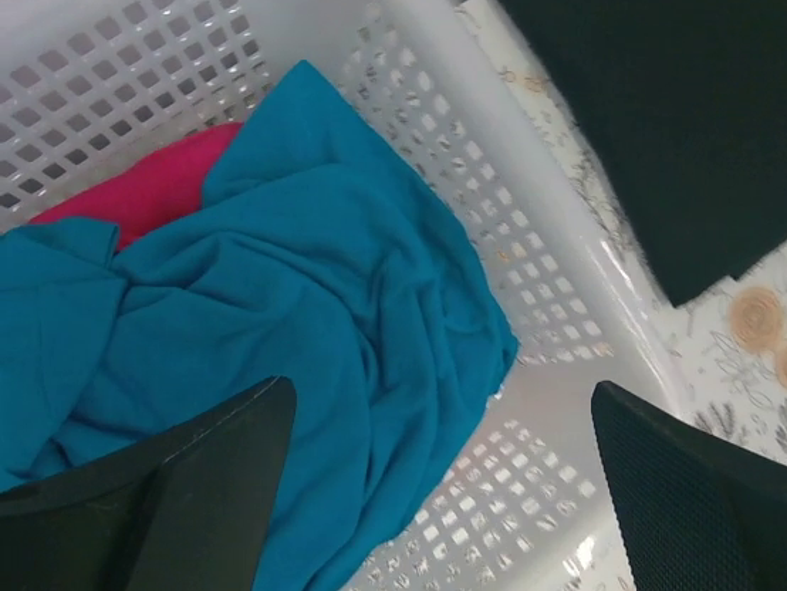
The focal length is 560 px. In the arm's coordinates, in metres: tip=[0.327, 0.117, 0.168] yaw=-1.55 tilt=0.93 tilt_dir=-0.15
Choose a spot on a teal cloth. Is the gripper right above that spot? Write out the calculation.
Teal cloth: pixel (323, 272)
Where the gripper would land: (394, 374)
Error right in the picture ≈ -0.030 m
Error up in the picture ≈ 0.043 m
Picture right, in the arm's axes = (cos(yaw), sin(yaw)) = (cos(-1.55), sin(-1.55)) = (0.021, -1.000)
Picture up, in the arm's axes = (-sin(yaw), cos(yaw)) = (1.000, 0.021)
Move = error right × picture right + error up × picture up = -0.030 × (0.021, -1.000) + 0.043 × (1.000, 0.021) = (0.042, 0.031) m
Goal = tip + move = (0.327, 0.117) + (0.042, 0.031) = (0.369, 0.148) m
Distance to move = √(0.042² + 0.031²) = 0.052 m
Lined up (within 0.02 m)? 0.052 ≥ 0.02, so no
